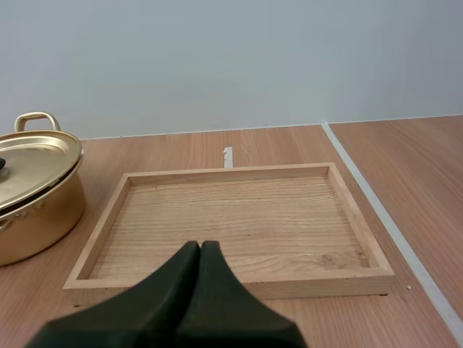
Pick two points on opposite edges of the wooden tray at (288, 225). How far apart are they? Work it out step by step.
Actual span ≈ 26.0 cm
Edges: (87, 241), (368, 227)
Span in pixels = √((368 − 87)² + (241 − 227)²) = 281 px
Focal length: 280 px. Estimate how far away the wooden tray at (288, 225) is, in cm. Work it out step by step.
Depth = focal length × actual span ÷ span in pixels = 280 × 26.0 ÷ 281 = 25.9 cm
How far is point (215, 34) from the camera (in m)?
0.387
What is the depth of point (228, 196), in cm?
32.5
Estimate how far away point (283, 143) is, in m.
0.434
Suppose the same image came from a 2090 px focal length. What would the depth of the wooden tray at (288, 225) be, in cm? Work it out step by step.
Depth = focal length × actual span ÷ span in pixels = 2090 × 26.0 ÷ 281 = 193.4 cm
